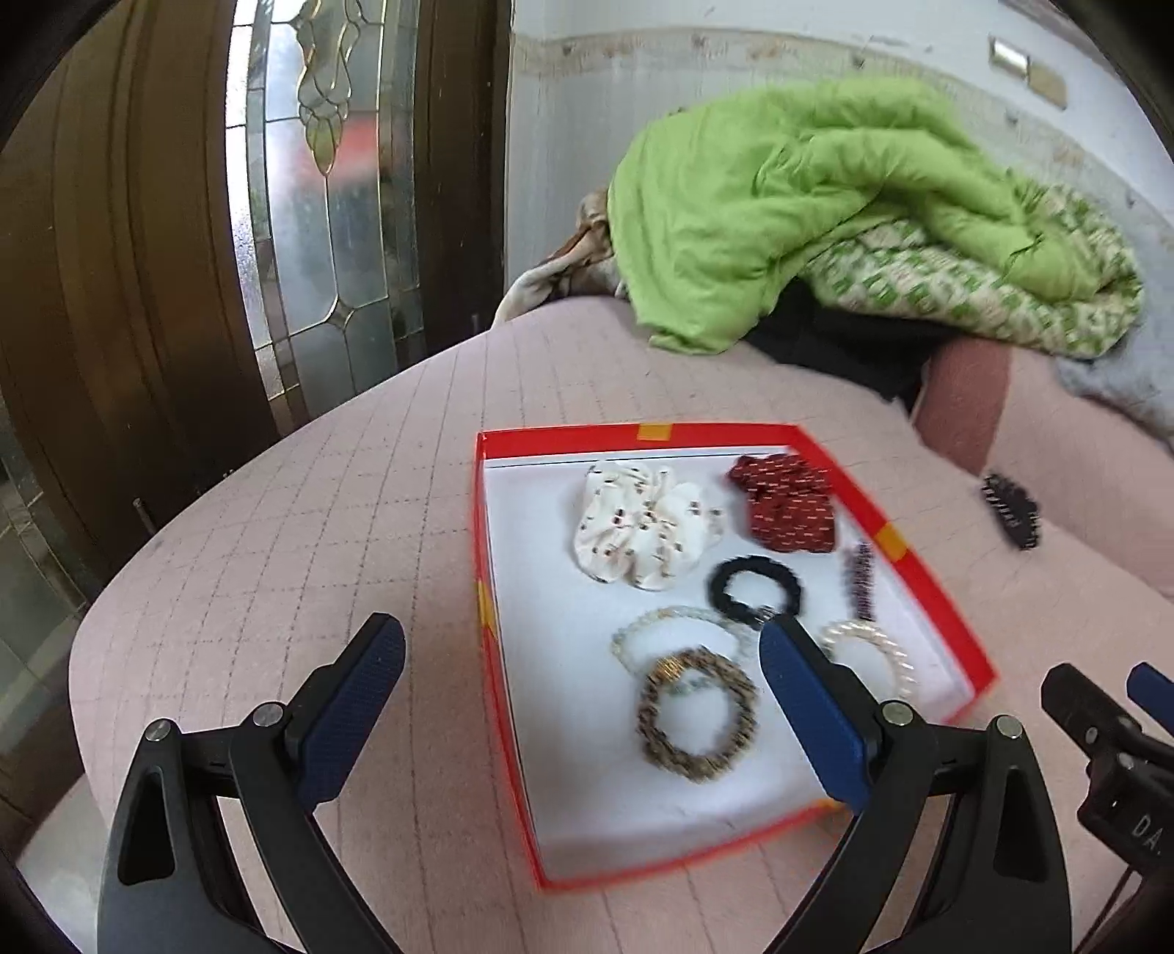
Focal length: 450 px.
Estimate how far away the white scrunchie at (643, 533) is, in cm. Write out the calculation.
True size ≈ 7.3 cm
Opposite edges: (579, 512), (715, 541)
Apparent size = √((715 − 579)² + (541 − 512)²) = 139 px
Distance = focal length × true size ÷ apparent size = 450 × 7.3 ÷ 139 = 23.6 cm
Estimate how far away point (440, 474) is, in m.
0.31
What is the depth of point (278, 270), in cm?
52.0
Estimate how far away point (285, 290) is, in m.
0.55
